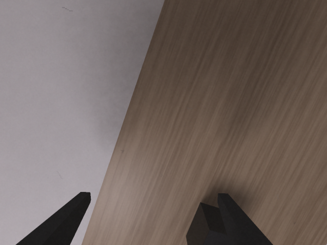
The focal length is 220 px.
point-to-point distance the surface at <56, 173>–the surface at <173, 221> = 0.113 meters
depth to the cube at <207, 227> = 0.166 meters
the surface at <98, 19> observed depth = 0.164 meters
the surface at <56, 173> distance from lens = 0.189 meters
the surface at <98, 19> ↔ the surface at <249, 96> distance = 0.133 meters
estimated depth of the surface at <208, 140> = 0.185 meters
